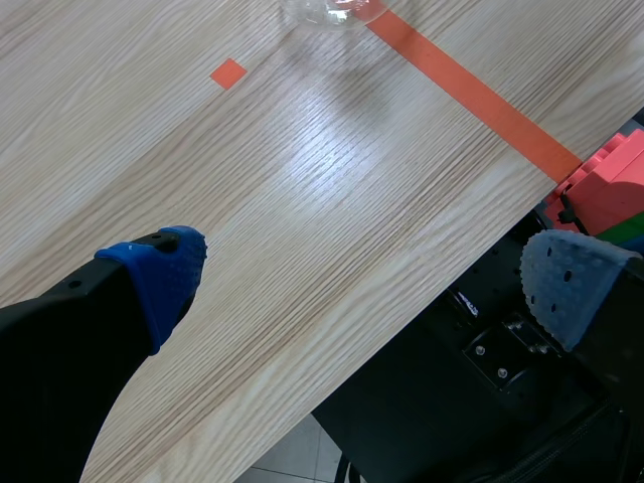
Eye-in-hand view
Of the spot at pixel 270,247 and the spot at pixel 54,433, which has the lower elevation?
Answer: Of the spot at pixel 270,247 and the spot at pixel 54,433, the spot at pixel 270,247 is lower.
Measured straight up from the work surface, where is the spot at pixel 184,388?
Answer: Relative to the work surface, the height of the spot at pixel 184,388 is 0.0cm.
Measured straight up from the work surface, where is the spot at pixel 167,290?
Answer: Measured up from the work surface, the spot at pixel 167,290 is at 14.2cm.
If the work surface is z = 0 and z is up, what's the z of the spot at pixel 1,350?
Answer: The spot at pixel 1,350 is 17.9cm above the work surface.
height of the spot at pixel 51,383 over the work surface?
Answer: Relative to the work surface, the height of the spot at pixel 51,383 is 16.9cm.
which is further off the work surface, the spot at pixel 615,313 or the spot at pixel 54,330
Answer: The one that's higher is the spot at pixel 54,330.
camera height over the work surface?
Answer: The camera is 22.9cm above the work surface.
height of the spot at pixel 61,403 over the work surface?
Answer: The spot at pixel 61,403 is 16.6cm above the work surface.
